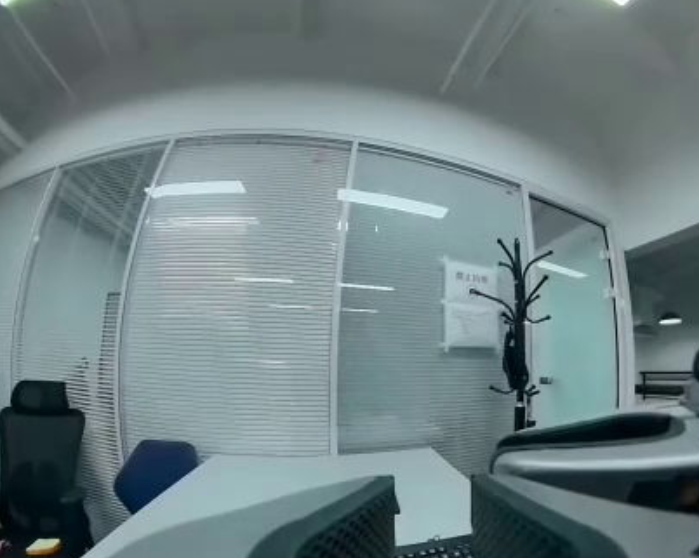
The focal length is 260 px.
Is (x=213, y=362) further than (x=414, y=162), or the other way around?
(x=414, y=162)

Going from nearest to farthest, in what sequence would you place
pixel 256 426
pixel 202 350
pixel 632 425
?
pixel 632 425 → pixel 256 426 → pixel 202 350

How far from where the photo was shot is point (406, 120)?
162.5 centimetres

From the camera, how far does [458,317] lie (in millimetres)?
1218

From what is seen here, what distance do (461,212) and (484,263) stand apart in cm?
32.4

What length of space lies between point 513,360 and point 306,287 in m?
0.989

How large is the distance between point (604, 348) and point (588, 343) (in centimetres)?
17.9

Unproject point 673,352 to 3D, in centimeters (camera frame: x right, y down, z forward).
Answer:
(604.1, 100.0, 239.5)

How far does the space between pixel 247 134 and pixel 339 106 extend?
1.870ft

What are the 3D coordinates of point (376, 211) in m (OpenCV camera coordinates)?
(0.131, -0.357, 1.405)

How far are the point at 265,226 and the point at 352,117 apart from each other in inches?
34.39

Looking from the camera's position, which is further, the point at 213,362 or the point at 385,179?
the point at 385,179

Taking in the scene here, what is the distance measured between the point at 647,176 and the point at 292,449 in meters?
3.123

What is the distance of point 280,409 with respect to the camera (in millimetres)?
1084

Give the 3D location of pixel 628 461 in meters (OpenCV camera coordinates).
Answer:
(0.086, 0.055, 0.038)

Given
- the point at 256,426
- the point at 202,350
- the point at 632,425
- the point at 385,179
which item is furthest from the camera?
the point at 385,179

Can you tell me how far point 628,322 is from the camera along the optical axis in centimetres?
120.7

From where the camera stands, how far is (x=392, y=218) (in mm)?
1395

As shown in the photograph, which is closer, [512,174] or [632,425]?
[632,425]

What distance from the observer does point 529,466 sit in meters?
0.065

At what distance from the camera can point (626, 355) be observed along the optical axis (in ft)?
3.671

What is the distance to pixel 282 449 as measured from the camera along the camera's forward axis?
102.5cm

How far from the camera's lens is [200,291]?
125.0cm
